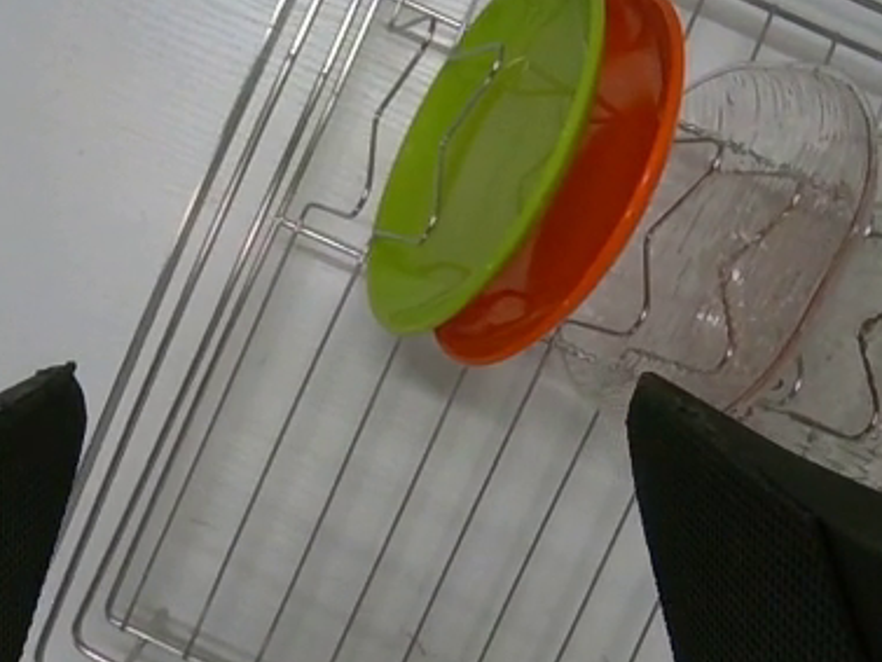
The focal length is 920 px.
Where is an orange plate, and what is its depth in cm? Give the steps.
Position in the image: (590, 218)
Edge pixels: (492, 361), (673, 10)
Size in the image = sqrt((673 - 492)^2 + (361 - 10)^2) = 395 px
Physical size: about 12.8 cm
Distance = focal length * physical size / size in the image = 920 * 12.8 / 395 = 29.8 cm
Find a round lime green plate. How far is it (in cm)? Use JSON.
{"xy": [450, 228], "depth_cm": 33.2}
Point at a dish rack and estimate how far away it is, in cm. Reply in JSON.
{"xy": [356, 585], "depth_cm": 42.4}
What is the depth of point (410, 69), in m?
0.417
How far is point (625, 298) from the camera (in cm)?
34.9
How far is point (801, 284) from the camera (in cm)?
28.9
